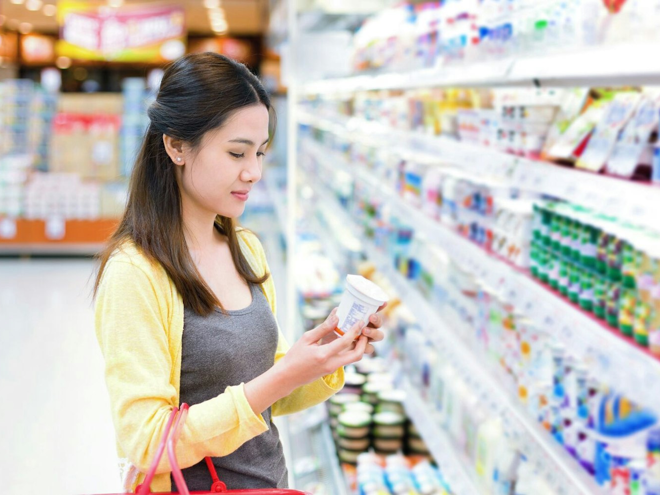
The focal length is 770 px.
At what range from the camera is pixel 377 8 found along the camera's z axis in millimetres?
4402

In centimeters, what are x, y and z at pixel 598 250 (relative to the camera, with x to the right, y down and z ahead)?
(53, 1, 153)

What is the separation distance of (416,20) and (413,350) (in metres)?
1.35

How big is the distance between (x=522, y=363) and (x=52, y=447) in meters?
2.73

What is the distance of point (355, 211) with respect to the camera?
14.4ft

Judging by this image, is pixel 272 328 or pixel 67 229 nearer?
pixel 272 328

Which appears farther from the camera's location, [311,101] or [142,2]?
[142,2]

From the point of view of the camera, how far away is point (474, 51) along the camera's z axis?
7.35ft

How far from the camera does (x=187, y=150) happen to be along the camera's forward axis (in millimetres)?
1396

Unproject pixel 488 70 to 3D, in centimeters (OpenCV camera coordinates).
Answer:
(38, -43, 187)

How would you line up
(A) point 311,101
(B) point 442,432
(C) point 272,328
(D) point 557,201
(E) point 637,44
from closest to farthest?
(E) point 637,44 < (C) point 272,328 < (D) point 557,201 < (B) point 442,432 < (A) point 311,101

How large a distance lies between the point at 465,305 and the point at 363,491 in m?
0.75

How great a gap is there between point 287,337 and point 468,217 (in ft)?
8.96

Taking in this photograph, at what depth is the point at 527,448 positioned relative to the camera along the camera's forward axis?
1.66 meters

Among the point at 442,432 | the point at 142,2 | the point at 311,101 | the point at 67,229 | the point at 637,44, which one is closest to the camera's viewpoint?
the point at 637,44

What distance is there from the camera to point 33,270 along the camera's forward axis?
25.6 ft

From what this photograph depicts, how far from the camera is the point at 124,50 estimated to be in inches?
397

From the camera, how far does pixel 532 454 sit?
1629mm

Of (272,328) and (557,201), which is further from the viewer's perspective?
(557,201)

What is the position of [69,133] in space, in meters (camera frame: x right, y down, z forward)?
(-2.95, -1.30, 8.74)

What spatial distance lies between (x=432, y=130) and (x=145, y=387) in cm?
191

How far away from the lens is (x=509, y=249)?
2.01 meters

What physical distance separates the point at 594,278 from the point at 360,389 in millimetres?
2000
